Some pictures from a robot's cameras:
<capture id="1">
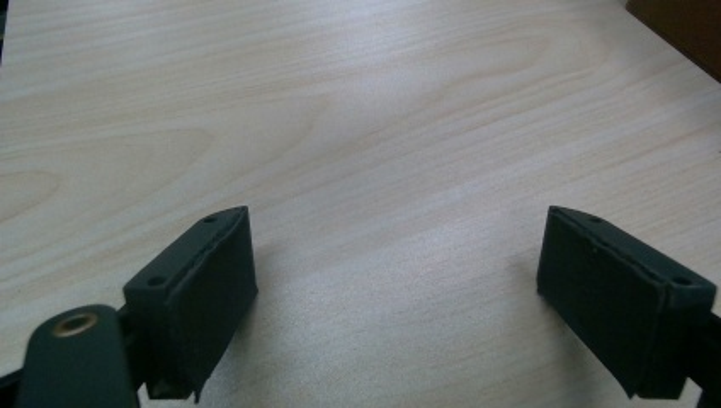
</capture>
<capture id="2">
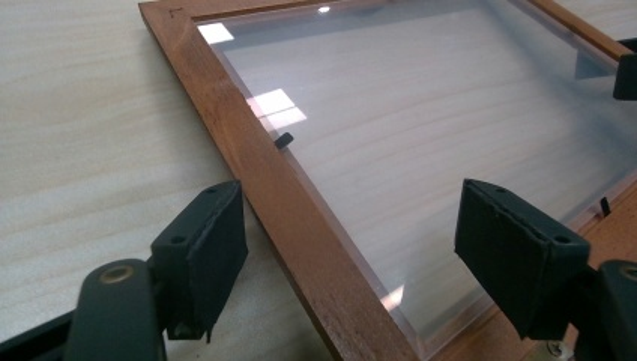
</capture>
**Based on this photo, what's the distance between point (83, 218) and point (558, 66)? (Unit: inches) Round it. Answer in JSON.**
{"answer_in": 12}

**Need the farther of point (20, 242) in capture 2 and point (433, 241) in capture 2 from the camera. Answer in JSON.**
{"answer": "point (433, 241) in capture 2"}

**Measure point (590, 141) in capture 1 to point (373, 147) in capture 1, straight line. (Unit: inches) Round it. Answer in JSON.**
{"answer_in": 3}

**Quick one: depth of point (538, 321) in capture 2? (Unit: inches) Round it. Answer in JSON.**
{"answer_in": 3}

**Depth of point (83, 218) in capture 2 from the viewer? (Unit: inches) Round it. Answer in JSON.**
{"answer_in": 4}

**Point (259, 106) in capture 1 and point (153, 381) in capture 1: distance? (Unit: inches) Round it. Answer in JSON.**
{"answer_in": 4}

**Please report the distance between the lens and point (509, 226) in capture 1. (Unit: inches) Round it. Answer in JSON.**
{"answer_in": 4}

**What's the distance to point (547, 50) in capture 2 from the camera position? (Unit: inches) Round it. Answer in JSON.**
{"answer_in": 10}

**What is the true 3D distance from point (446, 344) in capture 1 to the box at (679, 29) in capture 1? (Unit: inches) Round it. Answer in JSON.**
{"answer_in": 6}

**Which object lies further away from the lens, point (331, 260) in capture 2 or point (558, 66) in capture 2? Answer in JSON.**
{"answer": "point (558, 66) in capture 2"}

